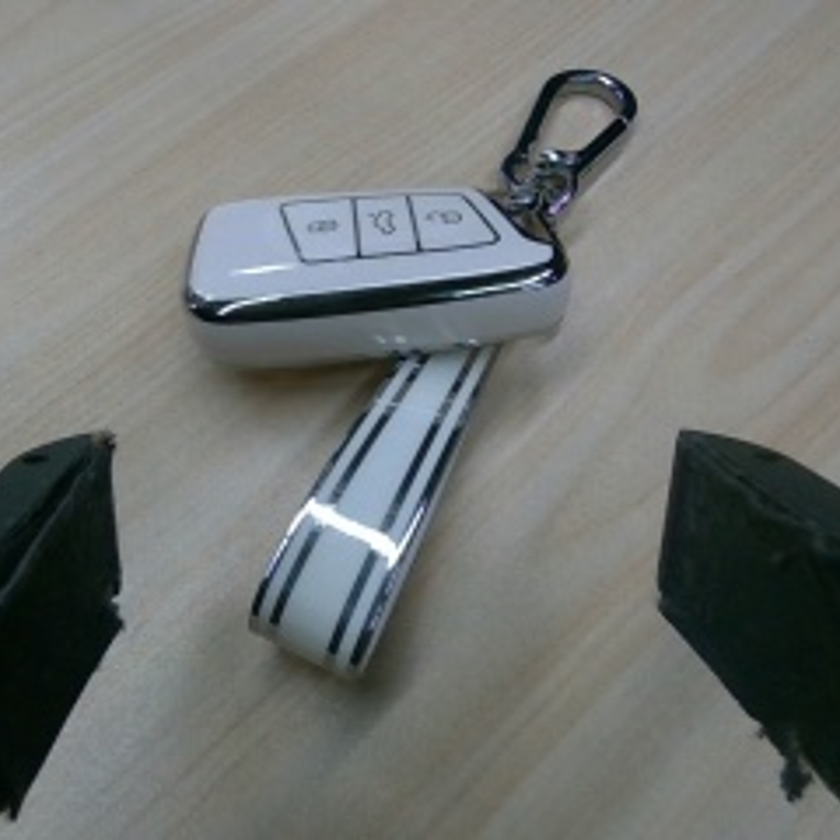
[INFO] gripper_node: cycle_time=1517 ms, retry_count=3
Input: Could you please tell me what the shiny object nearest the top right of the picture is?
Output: It is a metal carabiner-style clip.
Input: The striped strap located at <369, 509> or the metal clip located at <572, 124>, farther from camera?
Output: the metal clip
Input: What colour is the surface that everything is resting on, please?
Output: The surface is light brown with a wood grain pattern.
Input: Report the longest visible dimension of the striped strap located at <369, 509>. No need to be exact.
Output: about 2 in
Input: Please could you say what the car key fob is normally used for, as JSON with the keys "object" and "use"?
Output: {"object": "car key fob", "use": "locking and unlocking a car remotely"}
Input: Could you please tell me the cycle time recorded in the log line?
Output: The recorded cycle time is 1517 ms.
